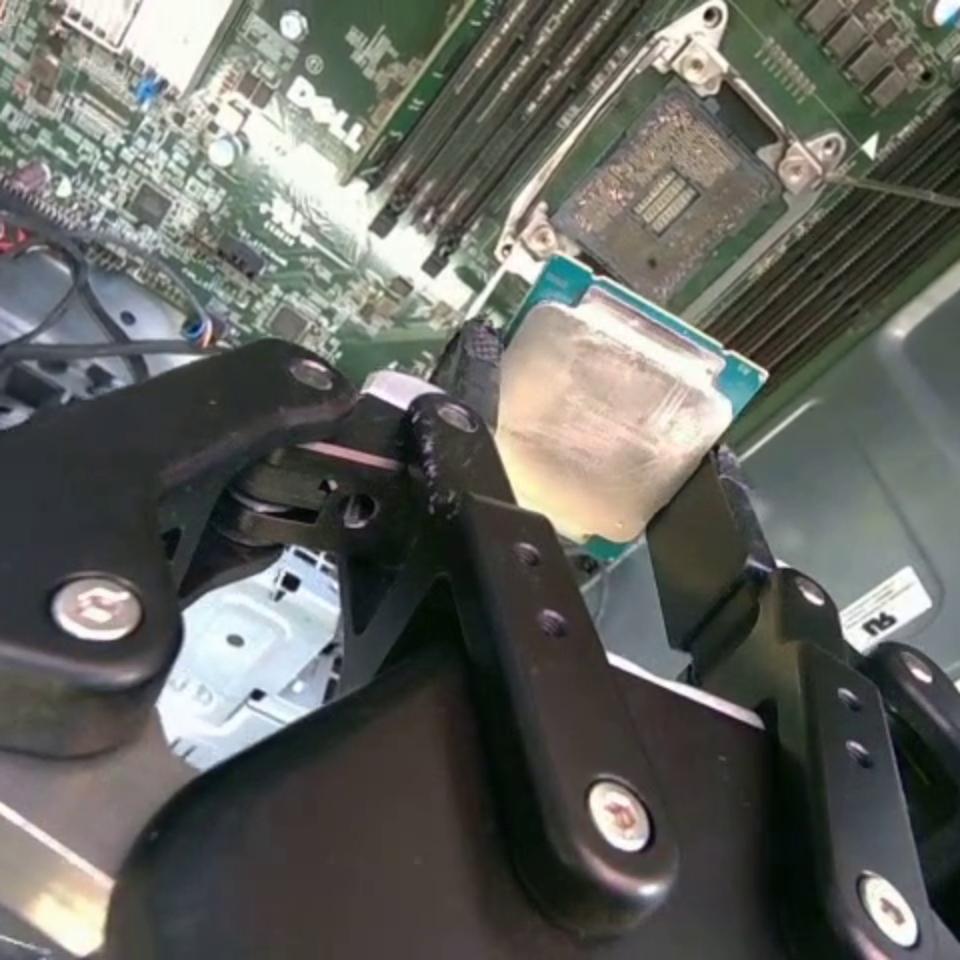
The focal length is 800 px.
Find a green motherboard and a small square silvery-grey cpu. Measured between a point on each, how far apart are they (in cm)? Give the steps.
Green motherboard: at (313, 151), depth: about 25.5 cm
Small square silvery-grey cpu: at (613, 425), depth: about 14.3 cm
Gap in the image plane: about 12.9 cm
Depth gap = 25.5 - 14.3 = 11.2 cm
Distance = sqrt(gap in the image plane^2 + depth gap^2) = sqrt(12.9^2 + 11.2^2) = 17.1 cm
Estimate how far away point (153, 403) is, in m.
0.085
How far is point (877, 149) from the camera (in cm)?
25.1
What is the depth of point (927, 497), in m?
0.228
